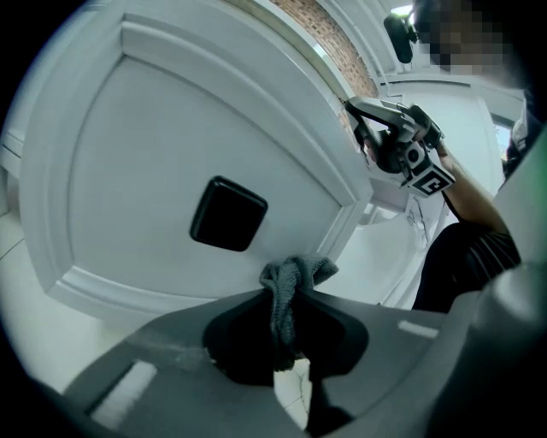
- Please compare the cloth @ [290, 282] and point [327, 235] and say which is nearer to the camera.
= cloth @ [290, 282]
- Need depth of point [324, 236] from the camera. Give it in cm. Number only.
= 13.3
- the depth at point [355, 131] (cm)? Number only.
= 15.1
- So how far is point [320, 190] from the cloth @ [290, 282] (cm)? Number only.
= 8.1
- I'm trying to figure out if point [318, 243] or point [299, 292] is closer to the camera. Which?
= point [299, 292]
- What is the distance between point [318, 243] and point [299, 292], measured point to point (cm)? Number only.
= 5.9
- how far is point [324, 236] from point [327, 235] in real life
Give it in cm. Number only.
= 0.5
- What distance is there between point [320, 198] and point [355, 131] (cm)? Number only.
= 14.5
